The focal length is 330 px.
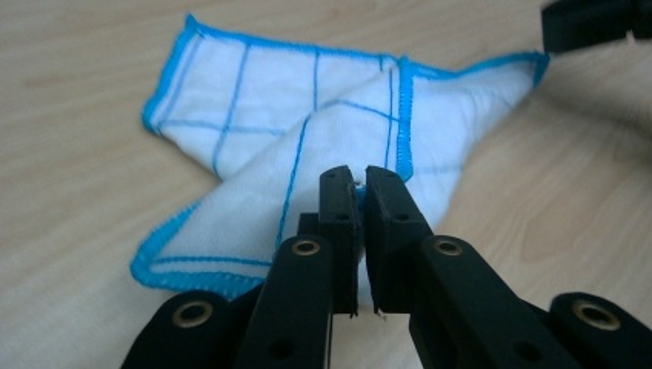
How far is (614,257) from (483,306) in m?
0.18

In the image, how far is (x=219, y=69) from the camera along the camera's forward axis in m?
0.21

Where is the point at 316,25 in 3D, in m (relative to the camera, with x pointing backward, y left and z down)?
(-0.258, 0.008, -0.124)

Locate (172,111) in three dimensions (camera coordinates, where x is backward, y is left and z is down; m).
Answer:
(-0.181, 0.084, -0.040)

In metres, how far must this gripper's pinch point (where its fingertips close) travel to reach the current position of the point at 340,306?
0.04

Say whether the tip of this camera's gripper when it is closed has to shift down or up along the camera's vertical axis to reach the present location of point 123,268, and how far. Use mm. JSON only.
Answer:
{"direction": "down", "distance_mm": 26}

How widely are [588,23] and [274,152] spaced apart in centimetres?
19.3

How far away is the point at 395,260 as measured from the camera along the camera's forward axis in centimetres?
7.6

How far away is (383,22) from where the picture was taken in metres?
0.28

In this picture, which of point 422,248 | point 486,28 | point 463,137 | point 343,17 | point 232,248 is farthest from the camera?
point 486,28

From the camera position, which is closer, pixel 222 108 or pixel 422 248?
pixel 422 248

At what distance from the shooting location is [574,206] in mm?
196

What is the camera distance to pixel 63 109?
172 mm

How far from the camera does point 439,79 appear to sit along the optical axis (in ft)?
0.72

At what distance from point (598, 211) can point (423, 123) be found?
0.12 meters

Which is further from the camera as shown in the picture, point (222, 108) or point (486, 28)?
point (486, 28)

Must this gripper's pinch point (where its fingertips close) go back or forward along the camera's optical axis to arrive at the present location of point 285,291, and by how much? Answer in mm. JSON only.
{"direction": "back", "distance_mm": 54}

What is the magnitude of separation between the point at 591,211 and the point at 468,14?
213 millimetres

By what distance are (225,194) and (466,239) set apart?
0.396 ft

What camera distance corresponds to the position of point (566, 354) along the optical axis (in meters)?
0.05

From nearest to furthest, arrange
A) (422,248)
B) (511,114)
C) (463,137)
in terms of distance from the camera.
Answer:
(422,248) < (463,137) < (511,114)

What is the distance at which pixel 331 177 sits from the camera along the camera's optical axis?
105 millimetres

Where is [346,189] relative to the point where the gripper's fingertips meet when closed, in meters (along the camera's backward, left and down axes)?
(0.018, 0.004, -0.006)

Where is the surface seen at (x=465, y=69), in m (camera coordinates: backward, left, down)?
(-0.237, -0.099, -0.082)

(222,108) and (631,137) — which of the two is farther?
(631,137)

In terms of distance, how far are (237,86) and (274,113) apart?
3.0 cm

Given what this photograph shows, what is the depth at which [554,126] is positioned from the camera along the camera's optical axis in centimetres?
23.8
